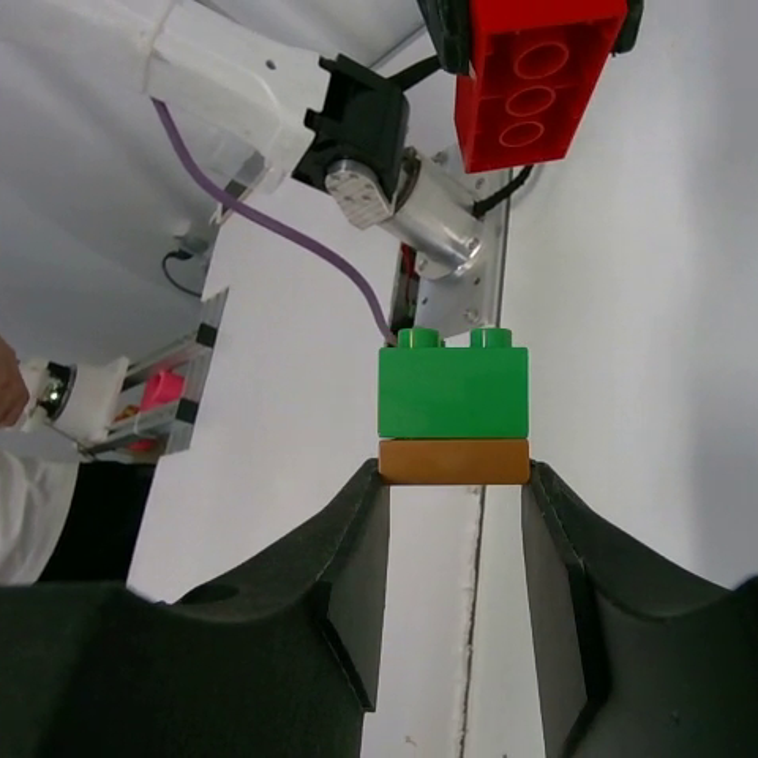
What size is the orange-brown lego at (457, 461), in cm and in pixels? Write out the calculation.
Physical span ≈ 3.1 cm
Endpoints: (379, 463), (529, 461)
Span in pixels = √((529 - 379)² + (463 - 461)²) = 150 px
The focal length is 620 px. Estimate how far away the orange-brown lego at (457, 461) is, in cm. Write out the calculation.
Distance from the camera = focal length × physical span / span in pixels = 620 × 3.1 / 150 = 12.8 cm
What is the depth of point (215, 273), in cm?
92.6
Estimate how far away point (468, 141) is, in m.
0.172
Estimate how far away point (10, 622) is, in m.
0.033
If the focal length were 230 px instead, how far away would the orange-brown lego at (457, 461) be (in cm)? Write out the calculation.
Distance from the camera = focal length × physical span / span in pixels = 230 × 3.1 / 150 = 4.8 cm
